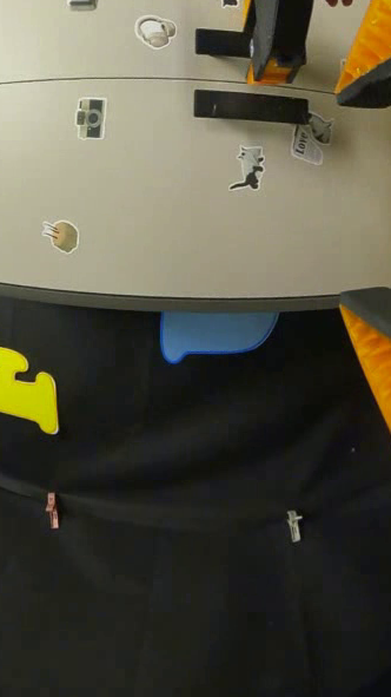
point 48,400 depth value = 90.5 cm
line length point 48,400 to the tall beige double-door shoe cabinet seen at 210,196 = 73.5 cm
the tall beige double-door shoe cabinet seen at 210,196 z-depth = 40.0 cm
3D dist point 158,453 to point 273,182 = 74.9 cm
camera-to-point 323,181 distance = 40.9 cm
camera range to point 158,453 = 95.5 cm
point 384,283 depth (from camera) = 47.9 cm
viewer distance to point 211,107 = 32.9 cm
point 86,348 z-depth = 87.7 cm
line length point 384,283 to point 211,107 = 36.3 cm
